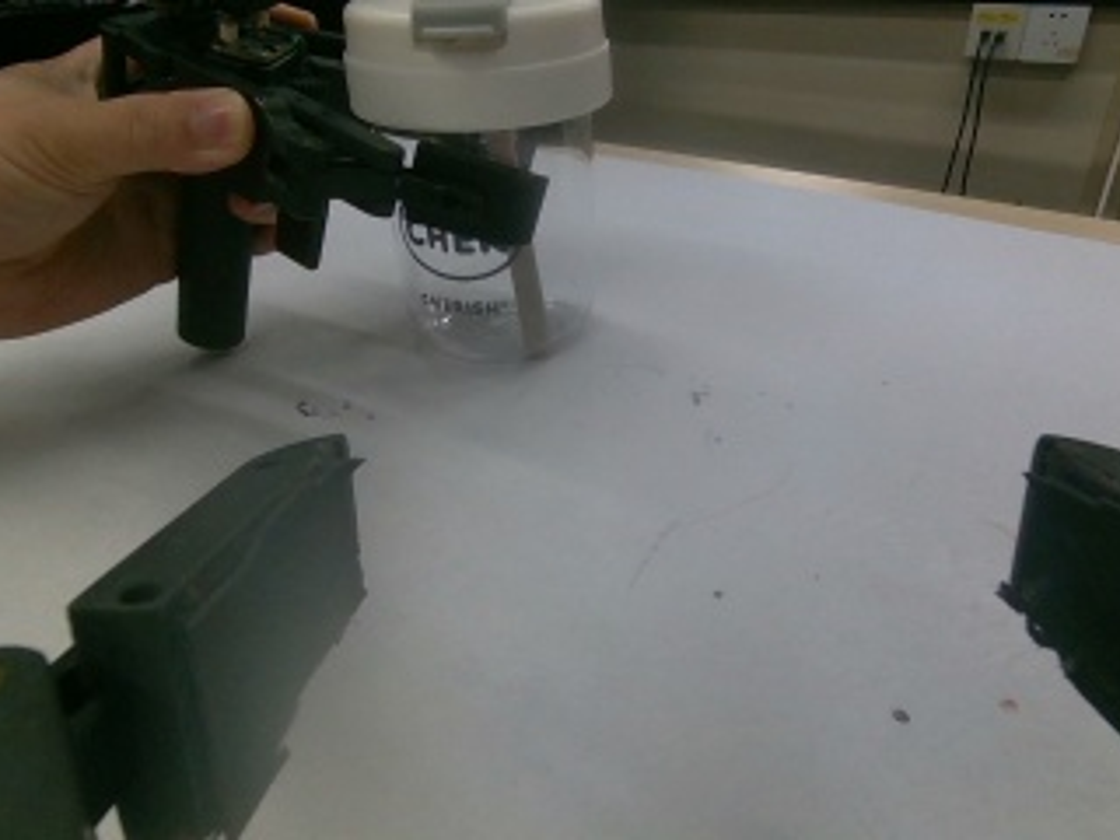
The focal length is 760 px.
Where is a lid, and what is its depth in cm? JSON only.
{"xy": [463, 64], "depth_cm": 20.9}
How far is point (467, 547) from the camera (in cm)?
19.6
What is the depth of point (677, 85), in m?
1.567
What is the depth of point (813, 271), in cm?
33.4
